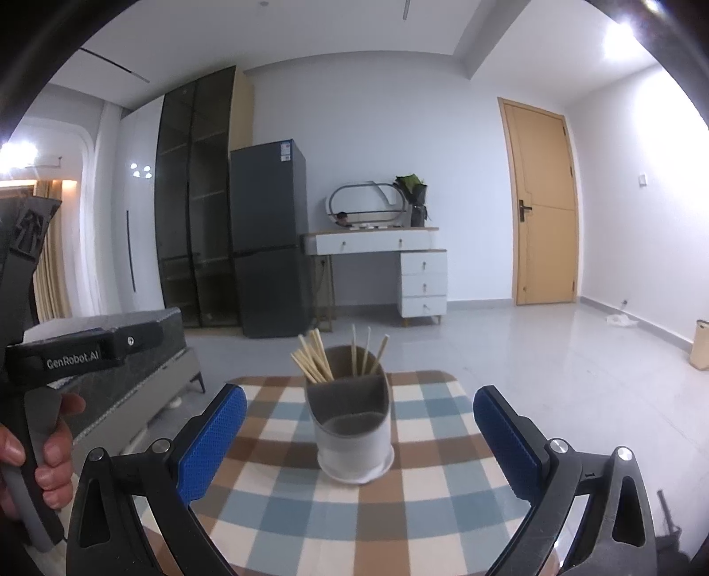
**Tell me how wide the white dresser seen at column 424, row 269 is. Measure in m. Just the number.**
0.35

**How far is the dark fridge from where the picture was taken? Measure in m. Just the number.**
1.69

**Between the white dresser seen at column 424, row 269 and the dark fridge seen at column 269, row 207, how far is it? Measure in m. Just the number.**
1.16

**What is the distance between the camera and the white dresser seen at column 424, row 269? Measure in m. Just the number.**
1.88

